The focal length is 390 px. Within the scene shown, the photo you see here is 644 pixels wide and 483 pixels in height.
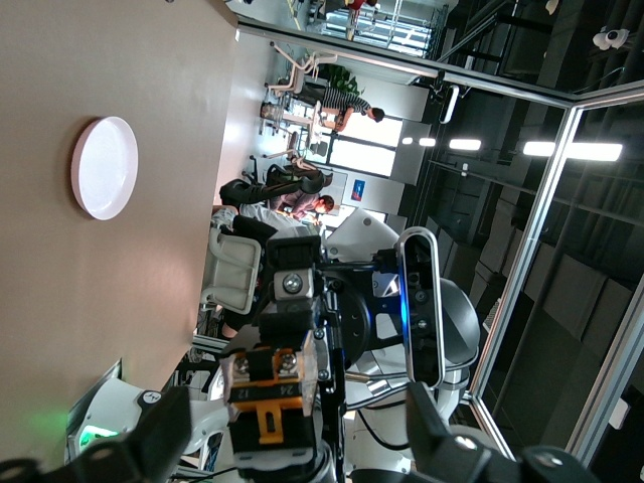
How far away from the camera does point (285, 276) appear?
0.186 m

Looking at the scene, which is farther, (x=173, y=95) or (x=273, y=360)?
(x=173, y=95)

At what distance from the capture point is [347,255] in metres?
0.321

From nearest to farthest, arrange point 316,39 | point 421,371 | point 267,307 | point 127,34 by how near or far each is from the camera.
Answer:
point 267,307
point 421,371
point 127,34
point 316,39

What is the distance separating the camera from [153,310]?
110.2cm

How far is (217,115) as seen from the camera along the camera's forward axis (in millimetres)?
1318

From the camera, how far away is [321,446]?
0.176m

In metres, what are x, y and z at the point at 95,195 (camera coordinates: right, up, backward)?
(-0.412, 0.090, -0.693)

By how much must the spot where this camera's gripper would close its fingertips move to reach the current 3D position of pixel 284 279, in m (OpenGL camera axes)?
(-0.009, 0.047, -0.019)

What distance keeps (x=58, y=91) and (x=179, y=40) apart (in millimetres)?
443

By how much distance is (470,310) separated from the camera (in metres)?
0.374

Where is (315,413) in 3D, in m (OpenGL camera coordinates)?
(-0.005, -0.081, -0.187)

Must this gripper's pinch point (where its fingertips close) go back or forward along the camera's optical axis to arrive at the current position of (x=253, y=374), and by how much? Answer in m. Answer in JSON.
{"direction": "back", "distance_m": 0.021}

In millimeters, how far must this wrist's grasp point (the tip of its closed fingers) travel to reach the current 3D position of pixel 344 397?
70

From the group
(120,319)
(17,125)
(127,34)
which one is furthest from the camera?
(120,319)

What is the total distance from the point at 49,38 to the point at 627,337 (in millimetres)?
1445

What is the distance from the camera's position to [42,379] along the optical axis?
2.185ft

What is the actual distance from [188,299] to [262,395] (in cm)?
137.7

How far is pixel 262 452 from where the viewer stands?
144 millimetres

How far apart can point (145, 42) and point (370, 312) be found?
767 millimetres

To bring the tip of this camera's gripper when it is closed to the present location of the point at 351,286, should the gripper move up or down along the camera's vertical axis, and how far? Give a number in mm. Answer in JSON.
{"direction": "up", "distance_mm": 32}

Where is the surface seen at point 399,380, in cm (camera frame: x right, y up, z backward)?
(6.4, -11.6, -33.5)

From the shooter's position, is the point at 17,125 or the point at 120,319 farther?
the point at 120,319

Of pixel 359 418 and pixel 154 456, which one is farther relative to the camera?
pixel 359 418

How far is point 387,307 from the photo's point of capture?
291 millimetres

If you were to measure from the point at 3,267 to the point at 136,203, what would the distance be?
1.196 ft

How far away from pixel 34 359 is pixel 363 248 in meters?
0.625
